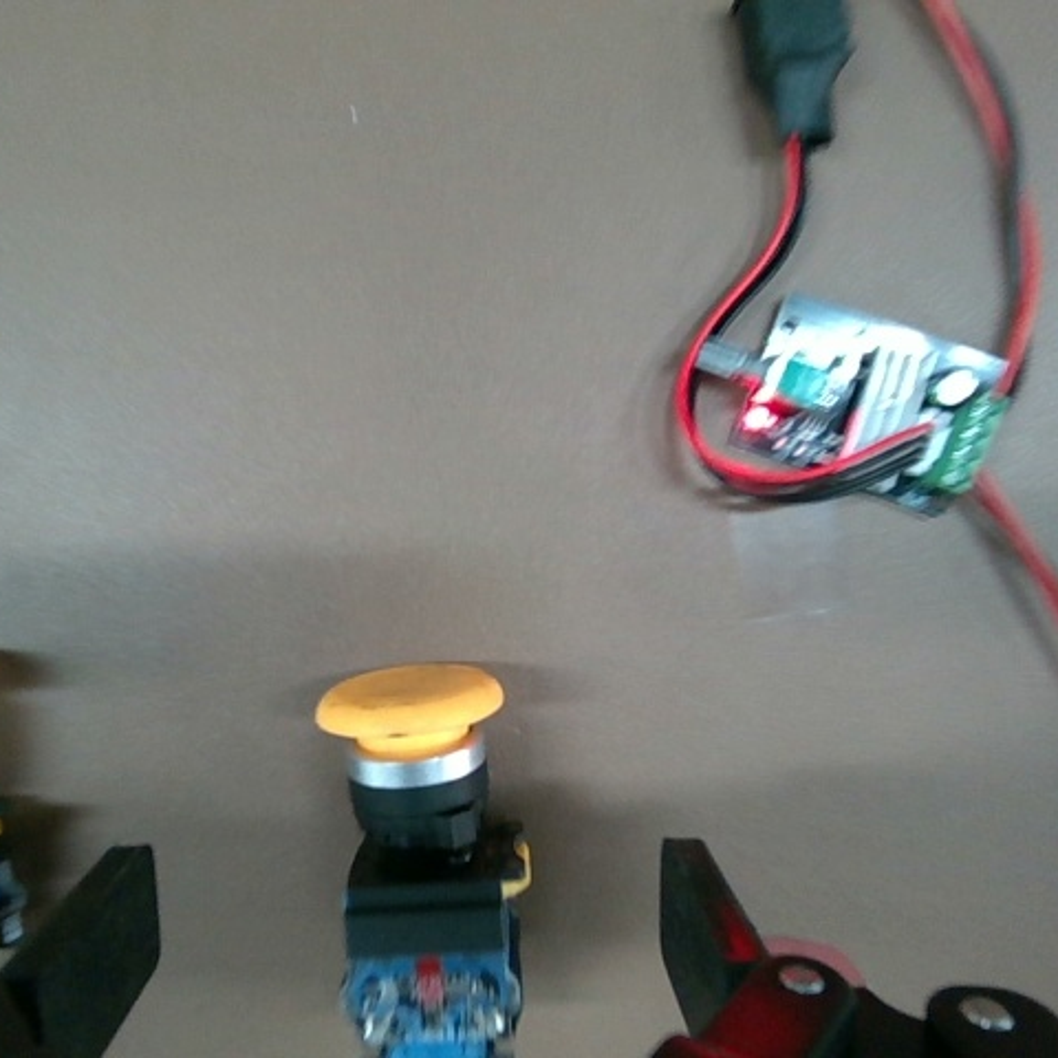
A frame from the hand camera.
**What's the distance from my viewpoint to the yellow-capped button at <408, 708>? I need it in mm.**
170

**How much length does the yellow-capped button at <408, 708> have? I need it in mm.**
39

